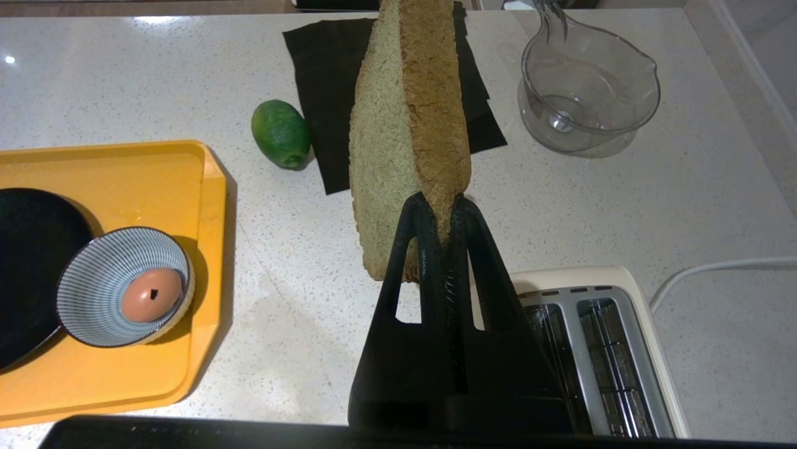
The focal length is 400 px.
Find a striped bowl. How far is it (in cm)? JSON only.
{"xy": [134, 250], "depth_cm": 41.3}
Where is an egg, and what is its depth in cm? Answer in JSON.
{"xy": [150, 297], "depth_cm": 39.0}
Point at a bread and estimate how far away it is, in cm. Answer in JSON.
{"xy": [394, 103], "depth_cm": 12.7}
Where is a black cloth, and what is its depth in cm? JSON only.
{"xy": [327, 44], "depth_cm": 61.1}
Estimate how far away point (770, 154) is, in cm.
56.7
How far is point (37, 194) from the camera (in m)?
0.457
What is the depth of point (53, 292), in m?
0.419
